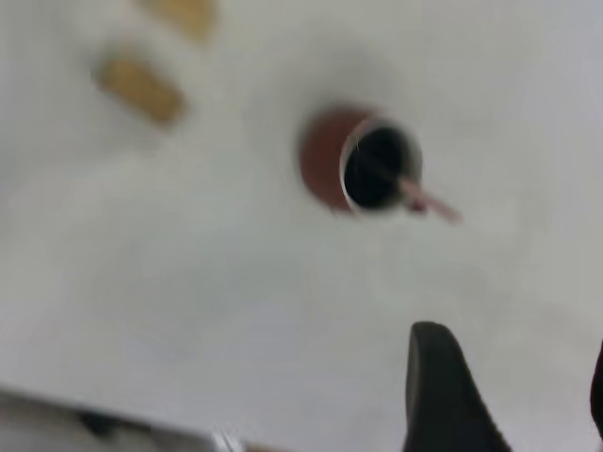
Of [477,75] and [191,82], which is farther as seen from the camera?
[477,75]

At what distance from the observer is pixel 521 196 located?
26.57 inches

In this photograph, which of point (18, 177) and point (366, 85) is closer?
point (18, 177)

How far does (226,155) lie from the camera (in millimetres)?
532

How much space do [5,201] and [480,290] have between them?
500mm

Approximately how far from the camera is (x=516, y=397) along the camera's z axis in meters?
0.73

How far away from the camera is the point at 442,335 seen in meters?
0.12

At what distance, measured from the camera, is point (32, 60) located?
0.46 m

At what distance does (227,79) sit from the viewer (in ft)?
1.70

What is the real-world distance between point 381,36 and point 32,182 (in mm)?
345

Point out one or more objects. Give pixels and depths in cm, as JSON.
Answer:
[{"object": "pink spoon", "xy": [424, 201], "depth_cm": 55.2}, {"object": "red cup", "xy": [324, 160], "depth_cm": 50.9}, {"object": "tabletop", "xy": [189, 310], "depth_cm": 54.7}]

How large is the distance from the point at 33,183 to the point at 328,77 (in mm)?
278

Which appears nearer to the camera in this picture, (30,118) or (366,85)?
(30,118)

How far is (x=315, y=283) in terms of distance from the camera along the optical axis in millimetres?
593

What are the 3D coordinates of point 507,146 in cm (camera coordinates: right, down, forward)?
(22.4, -9.7, 65.3)

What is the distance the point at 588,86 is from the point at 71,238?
0.59 m

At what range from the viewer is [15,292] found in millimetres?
486

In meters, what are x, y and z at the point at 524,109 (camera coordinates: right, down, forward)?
(0.242, -0.138, 0.652)
